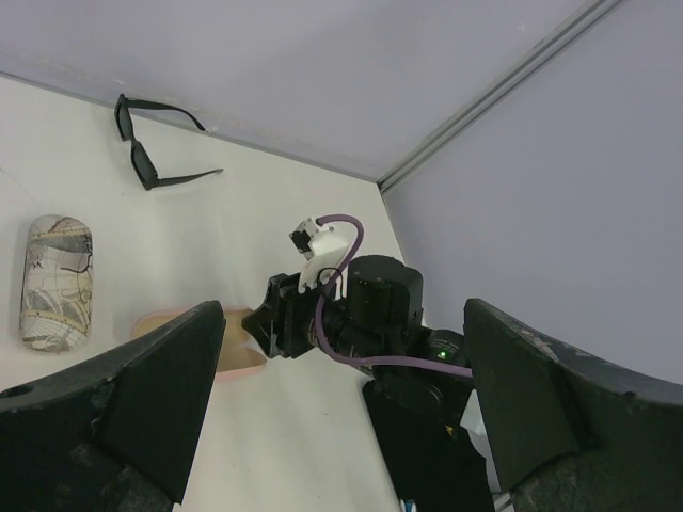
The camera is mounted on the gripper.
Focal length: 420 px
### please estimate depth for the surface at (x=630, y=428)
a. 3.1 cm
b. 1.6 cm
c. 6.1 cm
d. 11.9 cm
c

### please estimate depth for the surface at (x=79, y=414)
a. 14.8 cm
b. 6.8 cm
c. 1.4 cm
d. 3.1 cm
b

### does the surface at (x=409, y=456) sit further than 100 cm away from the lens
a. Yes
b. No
b

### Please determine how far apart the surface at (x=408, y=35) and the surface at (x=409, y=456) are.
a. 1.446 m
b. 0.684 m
b

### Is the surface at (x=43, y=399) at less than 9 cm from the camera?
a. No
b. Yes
b

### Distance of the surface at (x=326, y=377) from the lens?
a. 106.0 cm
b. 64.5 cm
b

